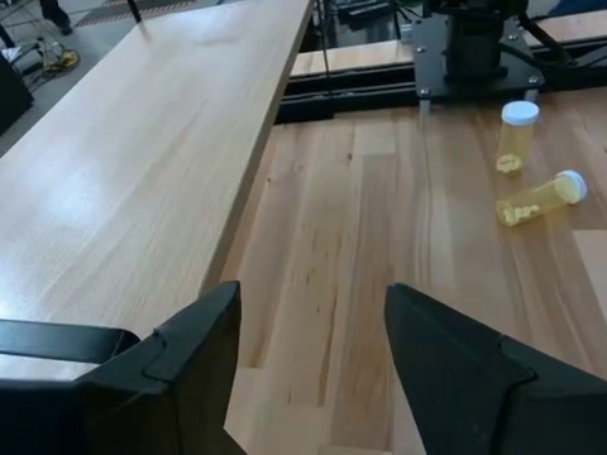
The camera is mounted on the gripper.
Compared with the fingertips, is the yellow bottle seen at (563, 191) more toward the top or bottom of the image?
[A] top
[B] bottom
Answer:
A
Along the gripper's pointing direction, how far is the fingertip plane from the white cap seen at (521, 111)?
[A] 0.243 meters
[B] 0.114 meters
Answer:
A
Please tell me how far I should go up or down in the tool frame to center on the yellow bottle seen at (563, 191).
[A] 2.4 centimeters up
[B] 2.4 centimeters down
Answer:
B
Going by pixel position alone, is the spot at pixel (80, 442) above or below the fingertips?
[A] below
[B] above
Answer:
A
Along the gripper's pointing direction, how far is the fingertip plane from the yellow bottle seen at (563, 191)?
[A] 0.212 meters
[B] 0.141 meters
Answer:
A
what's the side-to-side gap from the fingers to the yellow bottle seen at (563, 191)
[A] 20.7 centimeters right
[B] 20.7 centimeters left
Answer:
A
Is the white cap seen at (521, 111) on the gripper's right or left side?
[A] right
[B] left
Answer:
A
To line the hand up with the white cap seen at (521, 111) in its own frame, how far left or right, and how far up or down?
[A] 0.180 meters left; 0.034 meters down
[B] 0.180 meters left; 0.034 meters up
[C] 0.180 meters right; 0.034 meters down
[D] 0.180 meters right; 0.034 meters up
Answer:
D
